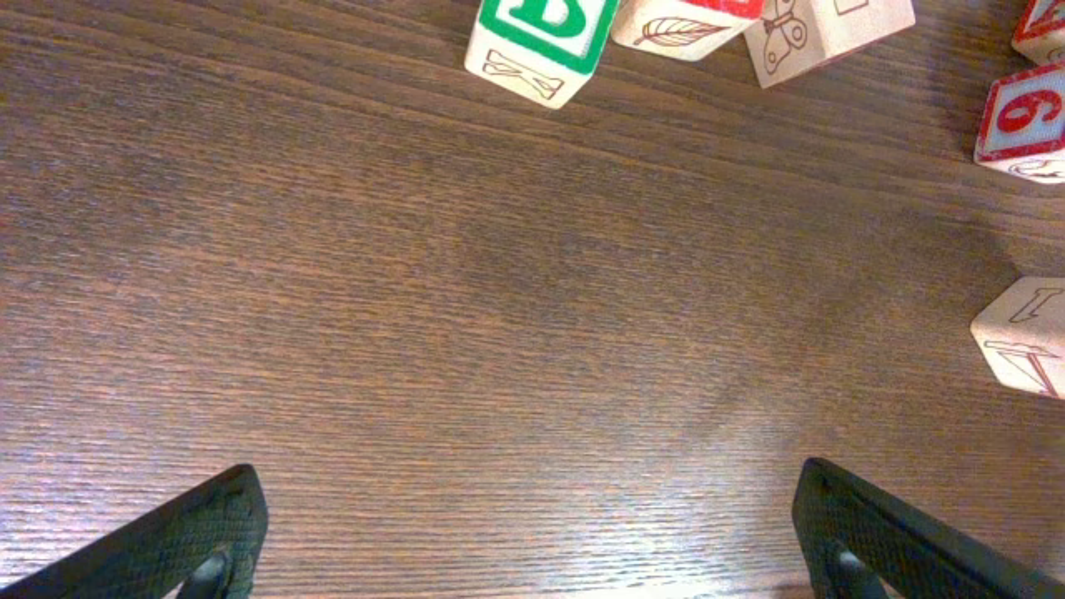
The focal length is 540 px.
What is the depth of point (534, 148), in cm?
15.7
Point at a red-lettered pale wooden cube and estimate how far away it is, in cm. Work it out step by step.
Position in the image: (1022, 125)
Endpoints: (1019, 74), (1019, 175)
Span in the image = 175 - 74 = 101 px
Actual span ~ 3.3 cm
Distance from the camera = focal length * actual span / span in the image = 540 * 3.3 / 101 = 17.6 cm
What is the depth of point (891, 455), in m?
0.192
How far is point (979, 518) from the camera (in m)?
0.203
